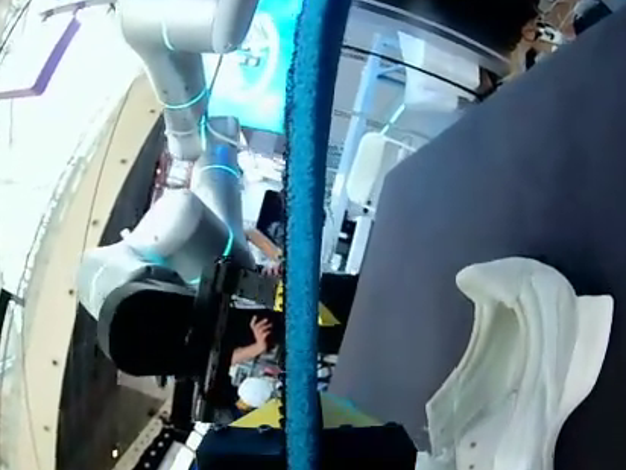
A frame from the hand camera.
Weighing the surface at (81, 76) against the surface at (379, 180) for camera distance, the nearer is the surface at (379, 180).
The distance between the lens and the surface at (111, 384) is 18.0 feet.
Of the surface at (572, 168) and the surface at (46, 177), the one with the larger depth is the surface at (46, 177).
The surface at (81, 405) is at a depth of 14.9 feet.
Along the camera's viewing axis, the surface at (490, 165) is 1.3 feet out.
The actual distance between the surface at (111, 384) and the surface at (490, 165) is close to 25.1 feet.
